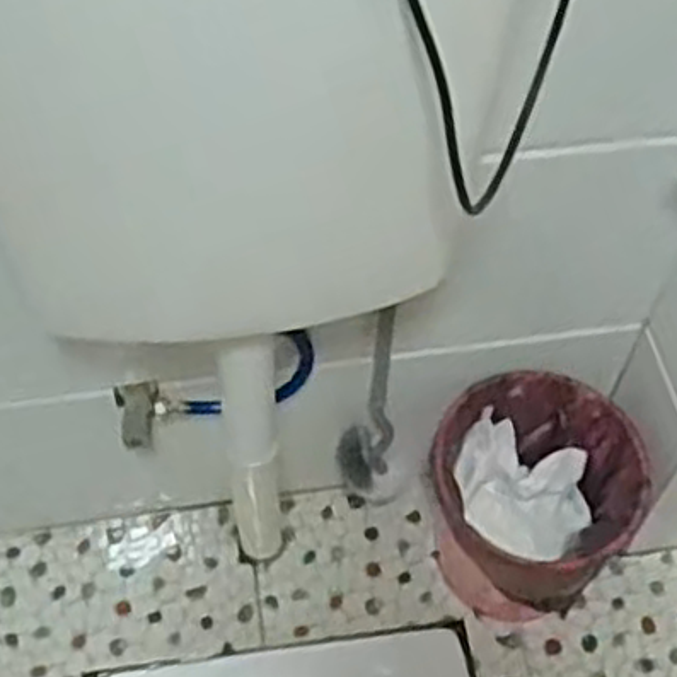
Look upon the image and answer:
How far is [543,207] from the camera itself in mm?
1235

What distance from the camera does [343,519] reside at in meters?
1.363

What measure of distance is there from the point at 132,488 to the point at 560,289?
1.849 ft

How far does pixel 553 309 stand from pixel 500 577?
0.300 m

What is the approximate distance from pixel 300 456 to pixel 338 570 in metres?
0.153

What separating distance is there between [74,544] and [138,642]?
0.141 metres

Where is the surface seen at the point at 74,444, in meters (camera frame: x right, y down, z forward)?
(-0.314, 0.125, 1.339)

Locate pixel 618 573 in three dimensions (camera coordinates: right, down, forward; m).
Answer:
(0.332, 0.279, 1.340)

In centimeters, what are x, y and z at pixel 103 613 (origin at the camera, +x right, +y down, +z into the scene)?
(-26.9, 31.3, 130.1)

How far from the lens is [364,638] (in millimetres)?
1295

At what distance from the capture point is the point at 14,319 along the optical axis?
3.199 feet

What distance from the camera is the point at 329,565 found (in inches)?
52.79

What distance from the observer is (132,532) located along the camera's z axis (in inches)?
53.36

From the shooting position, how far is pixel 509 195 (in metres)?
1.239

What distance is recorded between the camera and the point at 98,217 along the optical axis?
781 millimetres

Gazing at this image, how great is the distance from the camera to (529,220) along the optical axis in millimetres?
1240

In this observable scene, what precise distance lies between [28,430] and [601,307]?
0.676 m

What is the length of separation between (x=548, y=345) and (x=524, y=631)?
1.091 feet
